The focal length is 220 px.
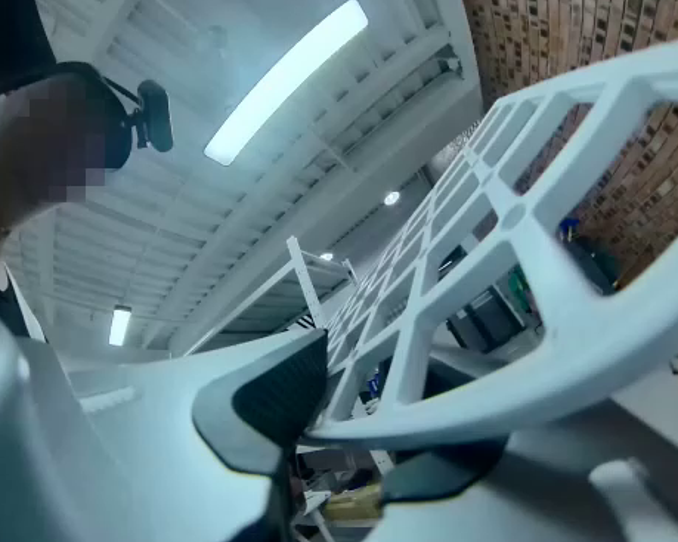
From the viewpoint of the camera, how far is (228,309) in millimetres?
2696

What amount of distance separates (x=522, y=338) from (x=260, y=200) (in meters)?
5.821

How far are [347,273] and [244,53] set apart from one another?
1.625 meters

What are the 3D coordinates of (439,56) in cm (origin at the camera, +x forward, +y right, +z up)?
(117.9, 80.1, 168.2)

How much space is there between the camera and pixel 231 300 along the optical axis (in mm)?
2570

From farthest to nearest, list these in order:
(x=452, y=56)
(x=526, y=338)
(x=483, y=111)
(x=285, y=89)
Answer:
(x=526, y=338), (x=483, y=111), (x=452, y=56), (x=285, y=89)

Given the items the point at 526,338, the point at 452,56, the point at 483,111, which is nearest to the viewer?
the point at 452,56

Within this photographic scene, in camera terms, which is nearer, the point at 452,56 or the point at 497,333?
the point at 452,56

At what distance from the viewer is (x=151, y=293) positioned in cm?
253.3

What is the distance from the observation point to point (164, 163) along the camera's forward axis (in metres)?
1.346

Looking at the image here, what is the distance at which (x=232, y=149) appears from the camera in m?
1.122

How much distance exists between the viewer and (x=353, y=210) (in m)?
2.068

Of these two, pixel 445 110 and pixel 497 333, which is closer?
pixel 445 110

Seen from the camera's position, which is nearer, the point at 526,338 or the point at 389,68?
the point at 389,68

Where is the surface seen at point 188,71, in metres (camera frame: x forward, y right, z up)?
(0.893, -0.964, 1.152)

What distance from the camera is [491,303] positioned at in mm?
4830

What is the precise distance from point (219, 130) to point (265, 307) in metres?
1.129

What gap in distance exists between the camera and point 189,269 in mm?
2454

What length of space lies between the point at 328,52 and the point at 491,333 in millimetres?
5933

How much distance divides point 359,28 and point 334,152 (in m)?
0.866

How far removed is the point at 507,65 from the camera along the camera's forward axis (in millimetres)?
796

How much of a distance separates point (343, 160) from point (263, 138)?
660 mm

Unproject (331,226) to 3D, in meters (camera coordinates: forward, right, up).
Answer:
(2.158, -0.075, 0.430)
